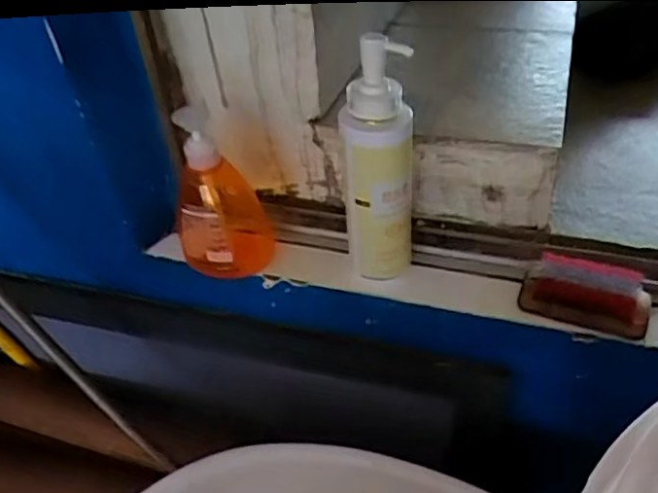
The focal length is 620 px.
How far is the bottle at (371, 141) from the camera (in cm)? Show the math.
Edge pixels: (375, 32), (375, 279)
Physical span parallel to the image plane ~ 22.0 cm
Span in pixels = 279 - 32 = 247 px
Depth = focal length * physical span / span in pixels = 620 * 22.0 / 247 = 55.2 cm
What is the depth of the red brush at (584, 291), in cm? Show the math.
Edge pixels: (524, 276), (651, 309)
Physical span parallel to the image plane ~ 12.3 cm
Span in pixels = sqrt((651 - 524)**2 + (309 - 276)**2) = 131 px
Depth = focal length * physical span / span in pixels = 620 * 12.3 / 131 = 58.2 cm
